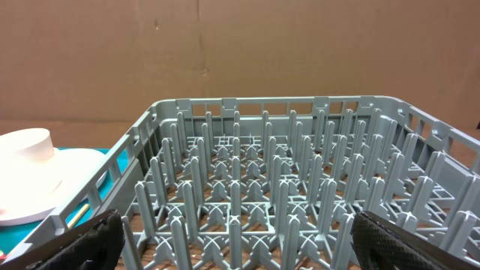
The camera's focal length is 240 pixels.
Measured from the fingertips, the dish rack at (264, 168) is 33.7 centimetres away.
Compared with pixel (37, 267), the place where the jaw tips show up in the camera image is higher.
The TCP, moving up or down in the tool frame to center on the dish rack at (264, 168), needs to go 16.1 centimetres down.
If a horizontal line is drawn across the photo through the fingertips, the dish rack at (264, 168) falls above it.
